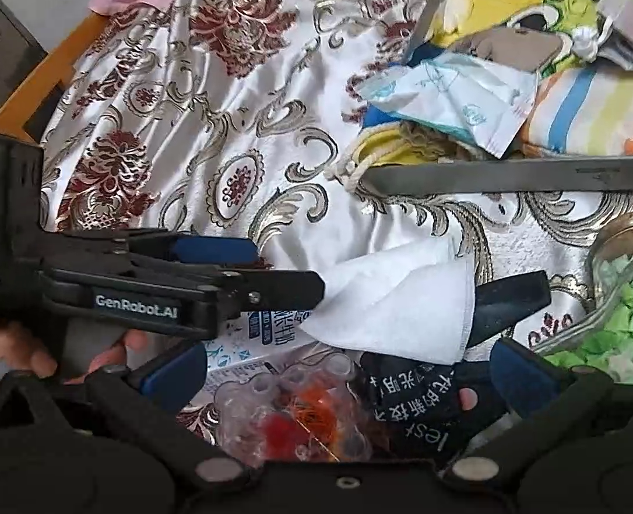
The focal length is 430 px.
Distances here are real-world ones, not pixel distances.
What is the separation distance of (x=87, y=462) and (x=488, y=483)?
60mm

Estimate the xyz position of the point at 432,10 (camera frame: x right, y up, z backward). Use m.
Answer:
(0.088, 0.194, -0.294)

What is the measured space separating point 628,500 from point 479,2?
36.0 centimetres

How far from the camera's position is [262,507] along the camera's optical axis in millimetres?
52

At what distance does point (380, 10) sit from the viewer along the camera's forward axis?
1.306ft

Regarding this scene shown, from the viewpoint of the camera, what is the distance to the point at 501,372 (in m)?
0.112

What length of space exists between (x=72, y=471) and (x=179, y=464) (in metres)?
0.017

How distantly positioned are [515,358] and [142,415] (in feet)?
0.297

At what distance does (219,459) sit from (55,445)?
0.028m

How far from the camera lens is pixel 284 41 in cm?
43.8

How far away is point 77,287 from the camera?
162 millimetres

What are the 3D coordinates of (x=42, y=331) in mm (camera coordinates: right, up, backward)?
(-132, -36, -177)

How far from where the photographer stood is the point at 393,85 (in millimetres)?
268

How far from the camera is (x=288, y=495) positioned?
0.054m

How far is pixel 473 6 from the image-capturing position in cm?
29.3

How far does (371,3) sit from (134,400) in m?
0.463

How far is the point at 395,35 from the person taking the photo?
359 millimetres

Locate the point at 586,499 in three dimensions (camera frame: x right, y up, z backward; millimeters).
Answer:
(36, -34, -44)
